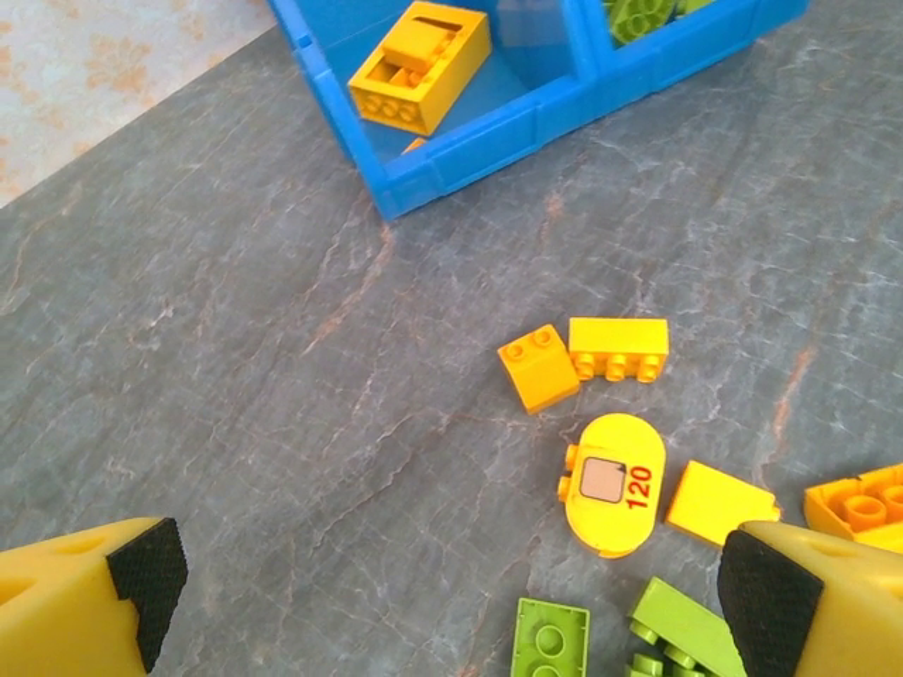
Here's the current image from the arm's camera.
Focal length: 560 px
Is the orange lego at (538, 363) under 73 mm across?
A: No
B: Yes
B
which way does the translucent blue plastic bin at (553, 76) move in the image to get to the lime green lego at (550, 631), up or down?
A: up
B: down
B
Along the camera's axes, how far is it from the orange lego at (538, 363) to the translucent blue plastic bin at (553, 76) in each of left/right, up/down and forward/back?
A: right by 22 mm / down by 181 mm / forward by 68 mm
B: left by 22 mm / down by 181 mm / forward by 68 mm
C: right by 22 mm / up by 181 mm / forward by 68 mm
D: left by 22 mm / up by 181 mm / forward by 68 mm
C
